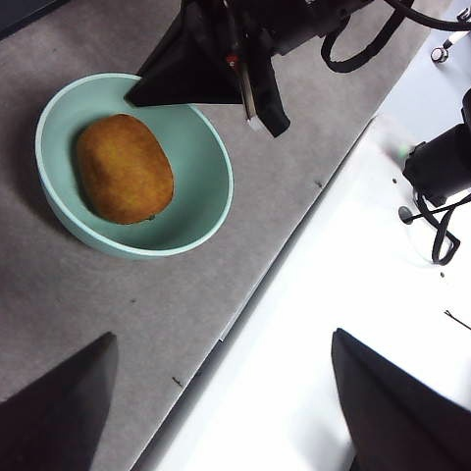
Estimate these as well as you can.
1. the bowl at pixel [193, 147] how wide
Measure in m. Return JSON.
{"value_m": 0.119}
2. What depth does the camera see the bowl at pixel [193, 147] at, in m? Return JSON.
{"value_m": 0.309}
